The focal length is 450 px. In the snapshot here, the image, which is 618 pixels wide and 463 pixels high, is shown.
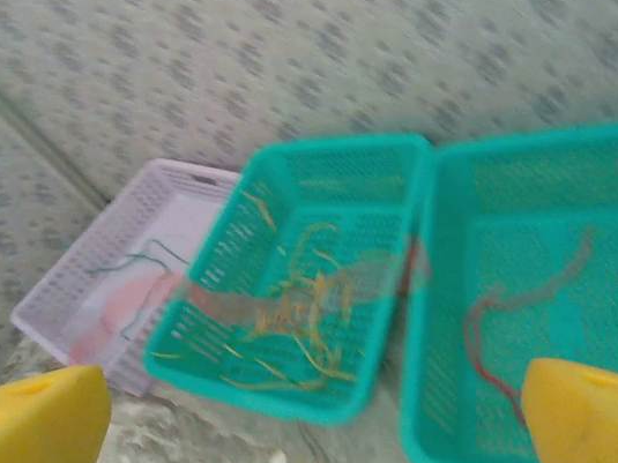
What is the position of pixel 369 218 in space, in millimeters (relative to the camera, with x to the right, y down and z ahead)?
(84, -18, 631)

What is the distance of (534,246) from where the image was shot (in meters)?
0.516

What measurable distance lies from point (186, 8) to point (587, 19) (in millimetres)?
444

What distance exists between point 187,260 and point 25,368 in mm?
300

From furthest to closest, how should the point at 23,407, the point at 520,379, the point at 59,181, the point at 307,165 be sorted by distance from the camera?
1. the point at 59,181
2. the point at 307,165
3. the point at 520,379
4. the point at 23,407

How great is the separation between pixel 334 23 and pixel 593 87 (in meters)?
0.296

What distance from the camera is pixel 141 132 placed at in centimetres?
75.6

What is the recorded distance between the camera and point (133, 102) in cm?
70.1

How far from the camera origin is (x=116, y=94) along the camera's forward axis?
69.7 cm

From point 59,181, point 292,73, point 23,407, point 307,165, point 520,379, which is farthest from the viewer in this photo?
point 59,181

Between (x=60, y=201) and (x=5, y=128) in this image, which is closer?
(x=5, y=128)

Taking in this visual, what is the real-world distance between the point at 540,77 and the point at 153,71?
508 millimetres

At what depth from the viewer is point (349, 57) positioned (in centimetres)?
53.7

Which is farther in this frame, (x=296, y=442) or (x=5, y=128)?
(x=5, y=128)

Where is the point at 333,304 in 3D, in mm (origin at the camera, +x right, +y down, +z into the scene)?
(30, 90, 565)

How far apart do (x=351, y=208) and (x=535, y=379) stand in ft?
1.858

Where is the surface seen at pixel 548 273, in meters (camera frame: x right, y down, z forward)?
(0.261, 0.045, 0.491)

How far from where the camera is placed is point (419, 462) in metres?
0.334

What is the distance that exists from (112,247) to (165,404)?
1.031 ft

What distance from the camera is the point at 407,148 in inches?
21.58

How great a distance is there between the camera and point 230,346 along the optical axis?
57.6cm

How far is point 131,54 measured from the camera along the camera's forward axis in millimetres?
626

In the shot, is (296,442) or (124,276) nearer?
(296,442)
